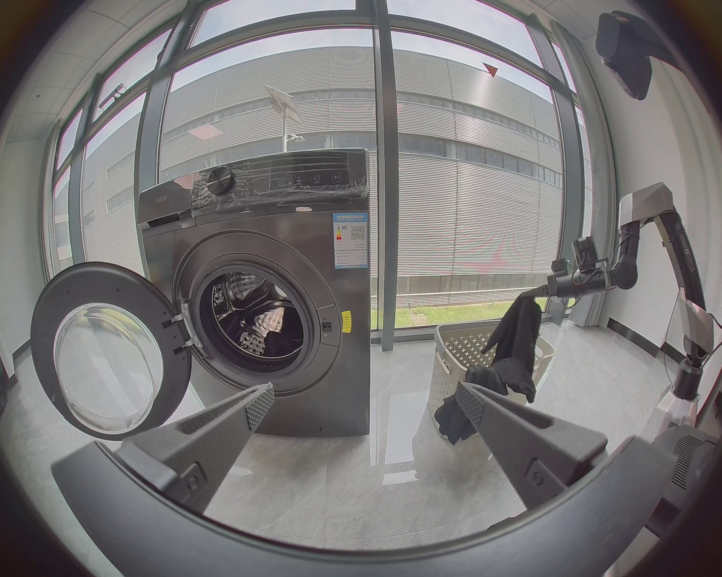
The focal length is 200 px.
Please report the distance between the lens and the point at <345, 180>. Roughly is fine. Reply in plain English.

Estimated at 33 cm.

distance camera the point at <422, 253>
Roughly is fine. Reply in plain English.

103 cm, roughly.

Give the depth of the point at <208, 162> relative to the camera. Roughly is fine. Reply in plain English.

Looks like 83 cm.

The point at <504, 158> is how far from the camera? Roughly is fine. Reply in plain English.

About 86 cm from the camera.

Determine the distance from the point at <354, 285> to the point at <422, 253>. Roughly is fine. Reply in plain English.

74 cm or so.

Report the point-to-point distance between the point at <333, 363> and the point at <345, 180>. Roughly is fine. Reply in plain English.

Best guess: 41 cm.

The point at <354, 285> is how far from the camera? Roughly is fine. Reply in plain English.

40 cm from the camera.

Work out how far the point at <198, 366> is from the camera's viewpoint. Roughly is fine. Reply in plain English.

Somewhere near 45 cm.

